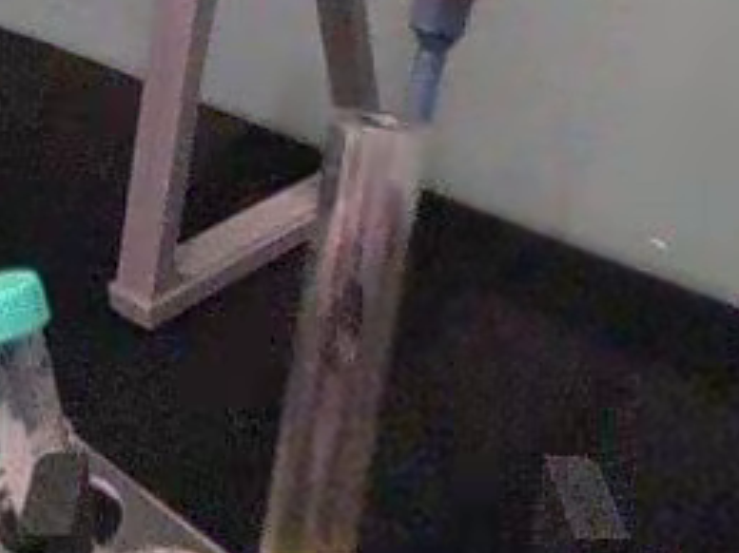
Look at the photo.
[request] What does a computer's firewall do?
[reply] It monitors network traffic and blocks connections that aren't allowed.
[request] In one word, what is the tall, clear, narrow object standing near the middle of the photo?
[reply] Tube
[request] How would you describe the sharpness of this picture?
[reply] Blurry and grainy
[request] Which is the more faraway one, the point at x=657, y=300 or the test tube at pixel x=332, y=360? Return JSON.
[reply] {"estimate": "point at x=657, y=300"}
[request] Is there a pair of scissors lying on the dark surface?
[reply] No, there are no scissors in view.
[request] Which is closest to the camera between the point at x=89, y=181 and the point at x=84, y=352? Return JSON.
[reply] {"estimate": "point at x=84, y=352"}
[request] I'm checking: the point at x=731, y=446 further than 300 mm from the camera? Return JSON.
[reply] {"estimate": true}
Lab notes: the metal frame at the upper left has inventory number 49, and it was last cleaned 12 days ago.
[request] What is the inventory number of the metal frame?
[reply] Number 49
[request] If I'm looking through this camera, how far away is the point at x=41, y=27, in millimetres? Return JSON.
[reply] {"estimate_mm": 730}
